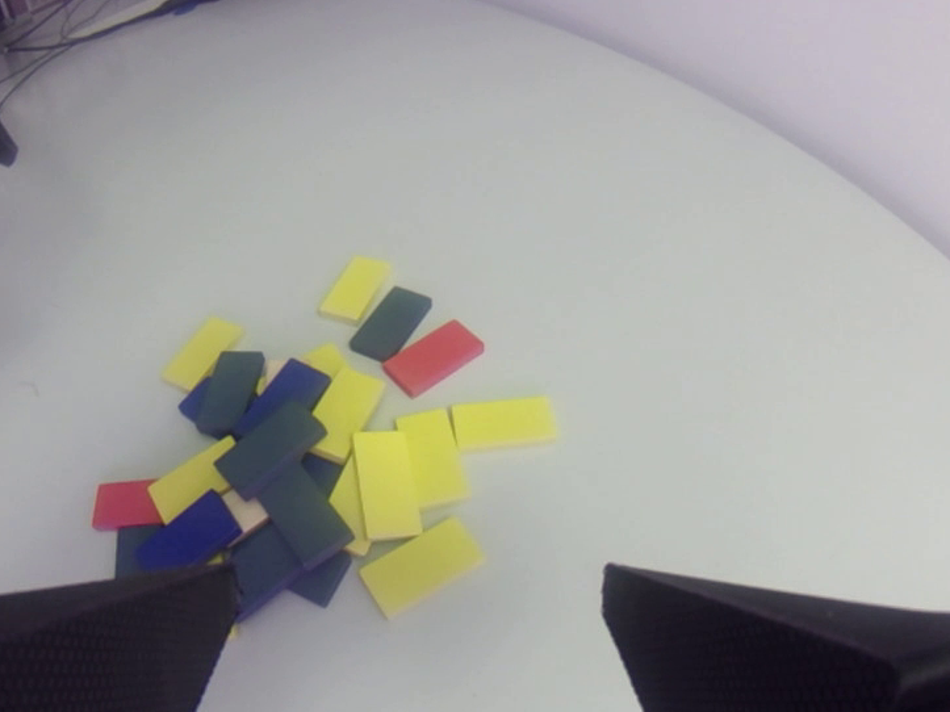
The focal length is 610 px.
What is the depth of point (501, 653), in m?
0.199
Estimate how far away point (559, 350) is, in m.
0.271
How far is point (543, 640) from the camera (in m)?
0.201
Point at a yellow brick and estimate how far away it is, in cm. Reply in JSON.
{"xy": [442, 555], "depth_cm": 21.5}
